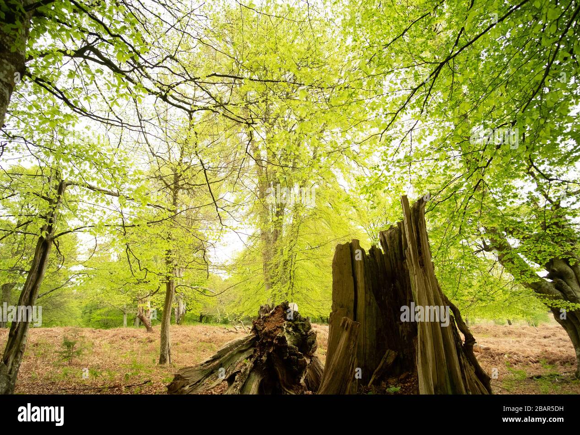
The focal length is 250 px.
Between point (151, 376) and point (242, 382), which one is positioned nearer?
point (242, 382)

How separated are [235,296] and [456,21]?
13.6 m

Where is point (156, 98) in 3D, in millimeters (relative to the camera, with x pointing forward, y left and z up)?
(5154, 2709, 2421)

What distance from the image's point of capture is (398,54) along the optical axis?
4.72 meters

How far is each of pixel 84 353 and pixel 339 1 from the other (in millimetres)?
16634

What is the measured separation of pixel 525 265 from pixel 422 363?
233 inches

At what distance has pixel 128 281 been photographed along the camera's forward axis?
895 cm

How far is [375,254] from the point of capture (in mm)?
3958

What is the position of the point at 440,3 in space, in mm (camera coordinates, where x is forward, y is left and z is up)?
(3673, -2181, 3098)

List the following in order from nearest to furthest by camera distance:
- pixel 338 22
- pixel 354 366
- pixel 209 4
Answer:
1. pixel 354 366
2. pixel 209 4
3. pixel 338 22

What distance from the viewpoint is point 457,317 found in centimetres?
322

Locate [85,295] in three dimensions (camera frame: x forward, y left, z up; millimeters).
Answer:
(21041, 16885, -6422)

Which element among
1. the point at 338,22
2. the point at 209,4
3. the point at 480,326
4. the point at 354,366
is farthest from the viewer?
the point at 480,326

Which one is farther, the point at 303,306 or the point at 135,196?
the point at 303,306

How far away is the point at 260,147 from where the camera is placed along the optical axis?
21.5ft

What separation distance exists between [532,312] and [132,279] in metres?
15.2

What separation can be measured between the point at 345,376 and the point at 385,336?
3.26ft

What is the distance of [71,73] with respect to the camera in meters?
3.32

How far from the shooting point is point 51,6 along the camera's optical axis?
3.43m

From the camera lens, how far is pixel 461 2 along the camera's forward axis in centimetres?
471

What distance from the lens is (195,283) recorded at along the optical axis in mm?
13141

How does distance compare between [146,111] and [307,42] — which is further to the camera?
[146,111]

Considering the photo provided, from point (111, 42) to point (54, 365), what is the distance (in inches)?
501
